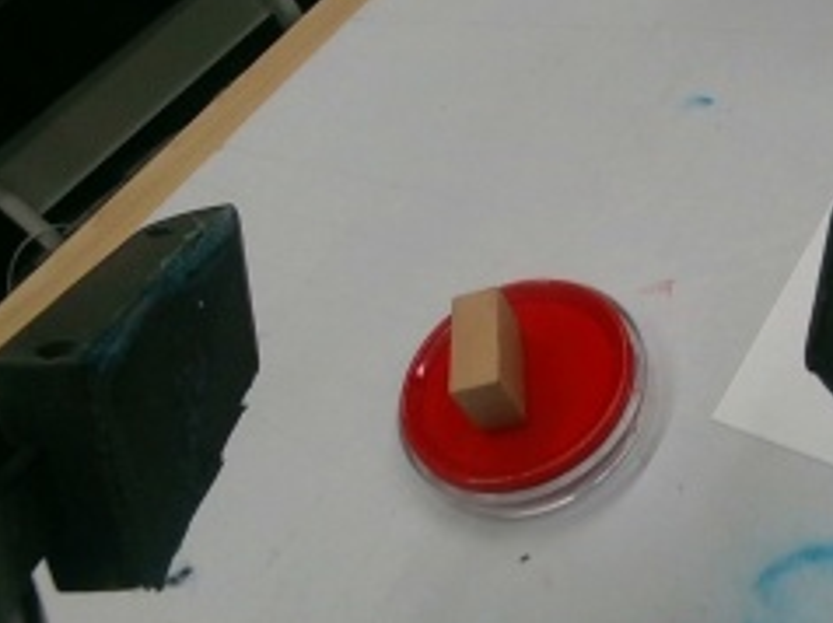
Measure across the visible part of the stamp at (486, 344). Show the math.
True span ≈ 4.1 cm
Edges: (486, 288), (486, 428)
Span in pixels = 428 − 288 = 140 px
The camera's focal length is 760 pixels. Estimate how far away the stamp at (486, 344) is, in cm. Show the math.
Depth = focal length × true span ÷ span in pixels = 760 × 4.1 ÷ 140 = 22.3 cm
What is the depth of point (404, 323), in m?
0.288
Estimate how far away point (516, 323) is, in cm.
23.7
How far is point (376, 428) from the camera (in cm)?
26.1
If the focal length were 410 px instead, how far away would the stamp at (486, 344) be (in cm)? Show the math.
Depth = focal length × true span ÷ span in pixels = 410 × 4.1 ÷ 140 = 12.0 cm
